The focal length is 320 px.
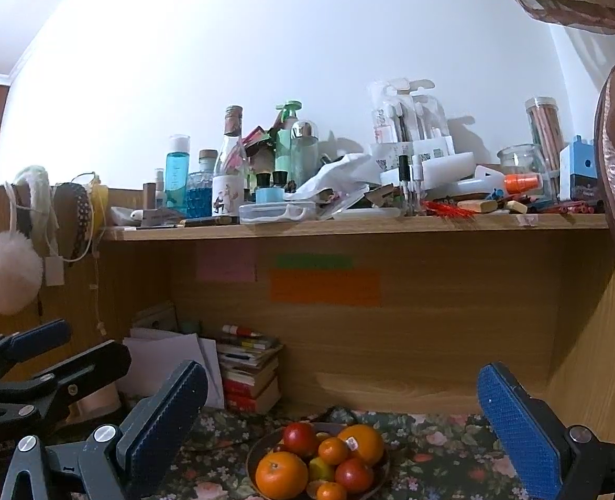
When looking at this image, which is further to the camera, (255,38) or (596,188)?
(255,38)

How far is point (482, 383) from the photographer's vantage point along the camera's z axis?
0.093 metres

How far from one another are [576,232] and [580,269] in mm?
58

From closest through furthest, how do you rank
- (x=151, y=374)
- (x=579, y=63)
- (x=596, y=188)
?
(x=596, y=188) → (x=579, y=63) → (x=151, y=374)

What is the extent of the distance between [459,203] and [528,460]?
279 millimetres

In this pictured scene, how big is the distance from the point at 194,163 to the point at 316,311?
41.1 centimetres

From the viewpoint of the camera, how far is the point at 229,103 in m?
0.632

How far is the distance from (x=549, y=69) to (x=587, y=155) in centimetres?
28.0

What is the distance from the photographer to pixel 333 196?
0.375 m

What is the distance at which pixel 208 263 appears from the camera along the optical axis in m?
0.657

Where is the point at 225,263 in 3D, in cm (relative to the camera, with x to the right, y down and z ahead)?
(-16.7, 2.5, 64.2)

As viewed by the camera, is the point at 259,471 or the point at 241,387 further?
the point at 241,387

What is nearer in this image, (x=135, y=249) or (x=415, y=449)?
(x=415, y=449)

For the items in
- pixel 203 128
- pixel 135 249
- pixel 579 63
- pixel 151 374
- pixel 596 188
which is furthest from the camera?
pixel 203 128

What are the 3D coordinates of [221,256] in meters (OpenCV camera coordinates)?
(-0.176, 0.011, 0.644)

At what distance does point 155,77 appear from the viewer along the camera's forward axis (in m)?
0.716

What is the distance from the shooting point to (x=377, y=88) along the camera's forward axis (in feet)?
1.543

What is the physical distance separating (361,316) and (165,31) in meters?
0.922

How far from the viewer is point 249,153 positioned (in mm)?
553

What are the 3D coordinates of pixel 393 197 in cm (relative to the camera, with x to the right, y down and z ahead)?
(8.4, -5.3, 30.9)

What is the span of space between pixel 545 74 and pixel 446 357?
55.4cm

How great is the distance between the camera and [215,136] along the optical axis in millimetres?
648

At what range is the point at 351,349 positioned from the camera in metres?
0.556
